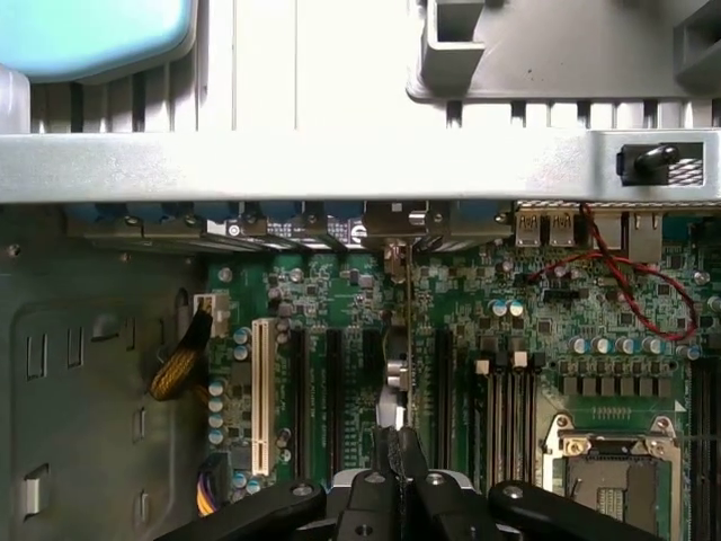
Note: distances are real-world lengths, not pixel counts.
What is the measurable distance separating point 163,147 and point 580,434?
0.826 ft

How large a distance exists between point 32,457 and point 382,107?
0.242m

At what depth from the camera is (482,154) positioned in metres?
0.103

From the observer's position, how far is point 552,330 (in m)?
0.252

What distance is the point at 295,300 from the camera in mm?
258

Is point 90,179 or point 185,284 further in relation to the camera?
point 185,284

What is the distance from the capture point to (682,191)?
0.102m

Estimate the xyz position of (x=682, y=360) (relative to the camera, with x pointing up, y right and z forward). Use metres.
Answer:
(-0.048, 0.183, 0.248)

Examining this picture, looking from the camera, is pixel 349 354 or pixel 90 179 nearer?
pixel 90 179

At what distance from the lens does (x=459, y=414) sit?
0.254 m

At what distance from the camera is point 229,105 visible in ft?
0.910

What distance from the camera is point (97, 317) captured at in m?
0.170

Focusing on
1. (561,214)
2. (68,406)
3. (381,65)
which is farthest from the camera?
(381,65)

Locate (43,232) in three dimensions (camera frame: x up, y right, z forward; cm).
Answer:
(1.4, -10.2, 14.1)

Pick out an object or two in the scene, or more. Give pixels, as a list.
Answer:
- gpu (404, 337)

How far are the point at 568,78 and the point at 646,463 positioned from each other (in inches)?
9.01

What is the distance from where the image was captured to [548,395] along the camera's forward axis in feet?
0.826

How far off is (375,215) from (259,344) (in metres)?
0.130
